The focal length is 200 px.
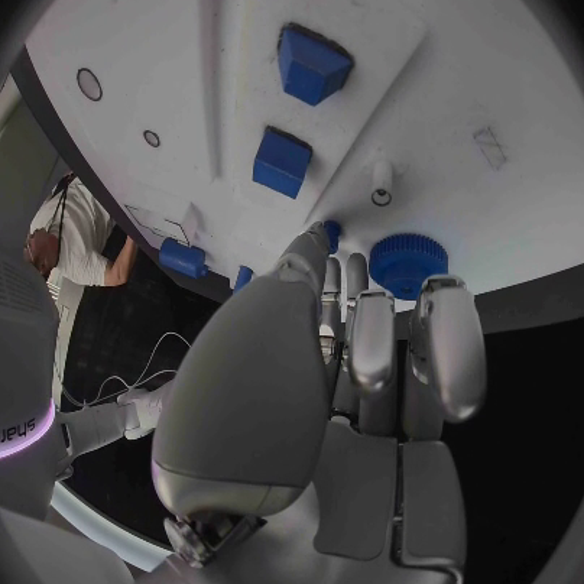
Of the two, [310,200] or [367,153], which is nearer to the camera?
[367,153]

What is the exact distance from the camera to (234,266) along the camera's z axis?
235 mm

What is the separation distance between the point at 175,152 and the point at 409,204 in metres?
0.139

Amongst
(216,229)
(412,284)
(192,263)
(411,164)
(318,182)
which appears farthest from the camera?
(192,263)

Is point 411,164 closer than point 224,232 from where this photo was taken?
Yes

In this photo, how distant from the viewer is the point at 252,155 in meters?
0.091

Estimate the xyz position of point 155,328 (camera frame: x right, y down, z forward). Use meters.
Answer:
(-0.884, 0.183, 1.080)

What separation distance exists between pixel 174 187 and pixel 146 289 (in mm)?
1189

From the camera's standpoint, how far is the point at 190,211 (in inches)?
6.24

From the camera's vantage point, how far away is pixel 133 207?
5.53 inches

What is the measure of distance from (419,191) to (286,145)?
70mm

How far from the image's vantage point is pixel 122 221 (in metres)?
0.256

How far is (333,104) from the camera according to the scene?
0.198 ft

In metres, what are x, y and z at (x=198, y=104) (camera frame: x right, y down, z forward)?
(-0.042, -0.069, 0.068)

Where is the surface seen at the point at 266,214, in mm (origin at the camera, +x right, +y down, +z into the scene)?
(-18, -44, 136)

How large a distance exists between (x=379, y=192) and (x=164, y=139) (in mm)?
120

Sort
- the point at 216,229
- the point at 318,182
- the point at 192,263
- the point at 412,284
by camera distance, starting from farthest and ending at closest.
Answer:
the point at 192,263, the point at 216,229, the point at 412,284, the point at 318,182

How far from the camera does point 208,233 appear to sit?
200mm

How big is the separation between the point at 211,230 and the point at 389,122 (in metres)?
0.179

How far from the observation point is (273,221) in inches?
5.58

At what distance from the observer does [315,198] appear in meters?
0.109

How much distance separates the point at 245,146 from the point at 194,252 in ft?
0.602

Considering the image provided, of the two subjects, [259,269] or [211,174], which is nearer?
[211,174]
